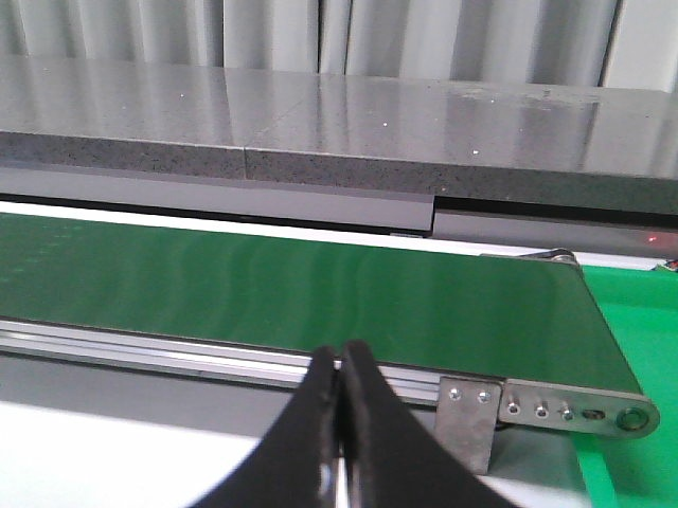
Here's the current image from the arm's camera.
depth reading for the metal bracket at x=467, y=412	0.30 m
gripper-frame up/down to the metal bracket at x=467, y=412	down 0.13 m
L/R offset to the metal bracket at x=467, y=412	right 0.07 m
